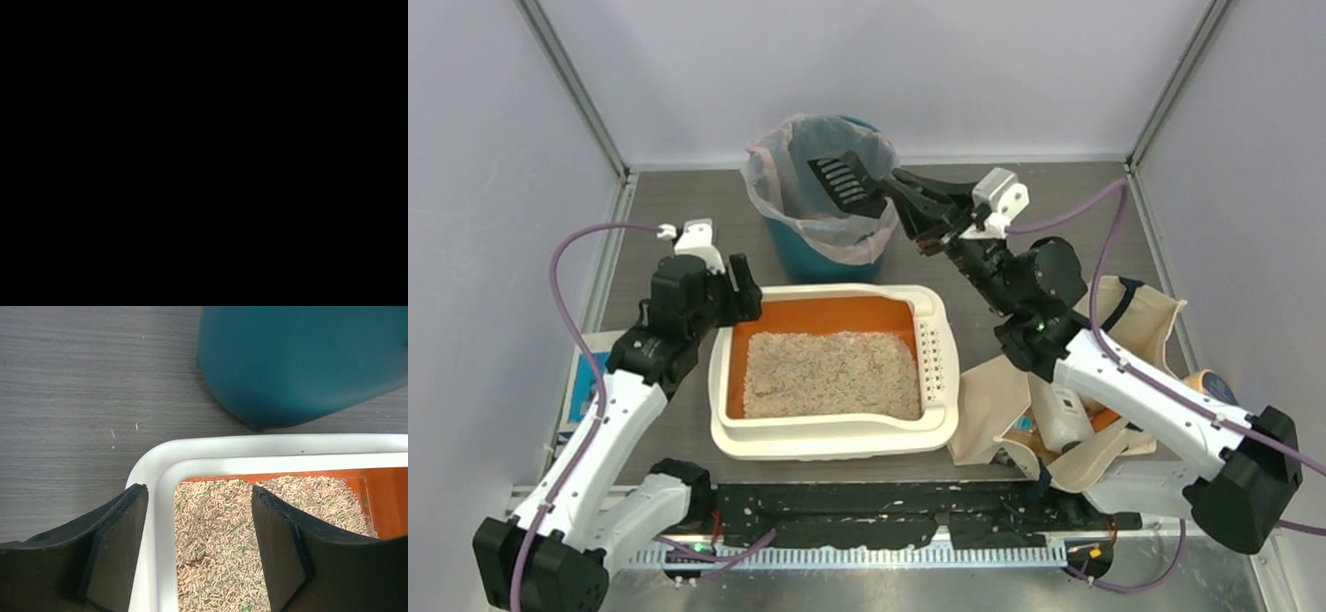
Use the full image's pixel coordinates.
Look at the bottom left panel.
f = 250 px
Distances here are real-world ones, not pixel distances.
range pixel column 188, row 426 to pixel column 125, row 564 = 250 millimetres
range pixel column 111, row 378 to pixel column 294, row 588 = 325 millimetres
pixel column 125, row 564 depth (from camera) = 106 millimetres
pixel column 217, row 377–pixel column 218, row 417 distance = 76 millimetres
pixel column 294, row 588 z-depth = 81 millimetres
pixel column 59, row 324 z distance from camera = 323 millimetres
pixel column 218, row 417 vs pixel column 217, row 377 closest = pixel column 217, row 377
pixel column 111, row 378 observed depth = 327 millimetres
